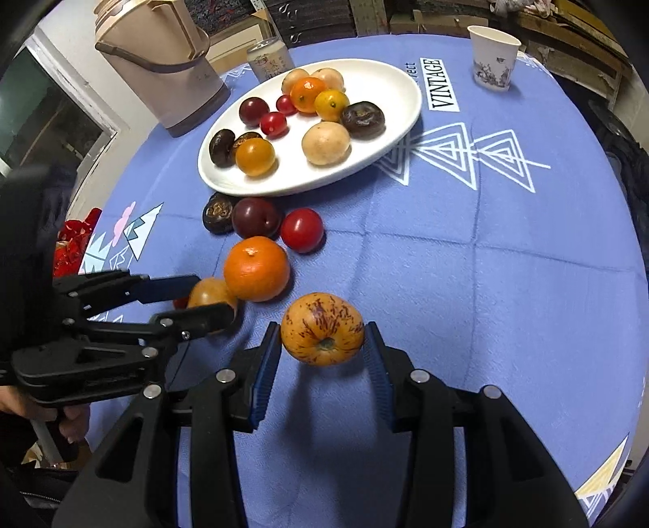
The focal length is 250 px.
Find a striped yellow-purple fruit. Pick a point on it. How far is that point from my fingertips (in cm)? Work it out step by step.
Where the fingertips would meet: at (322, 336), depth: about 12.9 cm
Striped yellow-purple fruit: at (323, 329), depth: about 10.6 cm
Forward = object depth - fingertip depth = 10.6 - 12.9 = -2.3 cm
Right of the fingertips: about 0.0 cm
Down from the fingertips: about -1.0 cm
Distance = sqrt(forward^2 + right^2 + down^2) = sqrt((-2.3)^2 + 0.0^2 + (-1.0)^2) = 2.5 cm
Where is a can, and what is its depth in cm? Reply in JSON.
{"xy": [270, 57], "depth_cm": 26.7}
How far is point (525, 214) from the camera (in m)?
0.149
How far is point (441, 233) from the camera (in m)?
0.168
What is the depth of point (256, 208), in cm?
18.7
